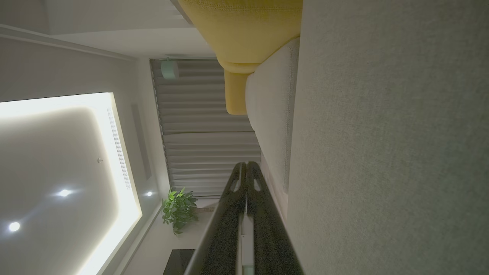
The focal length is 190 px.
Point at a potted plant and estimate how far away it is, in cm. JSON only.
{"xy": [178, 204], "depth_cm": 354.9}
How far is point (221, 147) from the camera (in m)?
4.049
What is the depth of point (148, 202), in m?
3.823
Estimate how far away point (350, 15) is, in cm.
19.0
